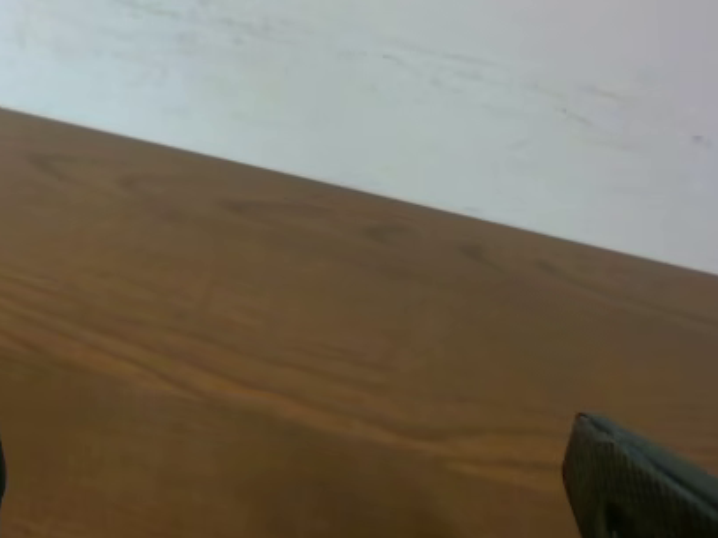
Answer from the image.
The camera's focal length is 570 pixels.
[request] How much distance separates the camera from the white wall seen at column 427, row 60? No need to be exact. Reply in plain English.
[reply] The camera is 55cm from the white wall seen at column 427, row 60.
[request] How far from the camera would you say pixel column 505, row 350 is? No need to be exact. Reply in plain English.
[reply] It's about 43cm away.
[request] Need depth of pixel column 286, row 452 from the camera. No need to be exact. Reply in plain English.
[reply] I'd estimate 30cm.
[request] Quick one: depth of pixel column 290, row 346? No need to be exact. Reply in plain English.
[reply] Roughly 37cm from the viewpoint.
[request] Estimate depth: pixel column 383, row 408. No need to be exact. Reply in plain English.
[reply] Looks like 35cm.
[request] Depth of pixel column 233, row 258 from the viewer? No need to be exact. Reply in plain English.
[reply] 45cm.
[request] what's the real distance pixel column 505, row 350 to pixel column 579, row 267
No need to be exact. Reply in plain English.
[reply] Close to 19cm.
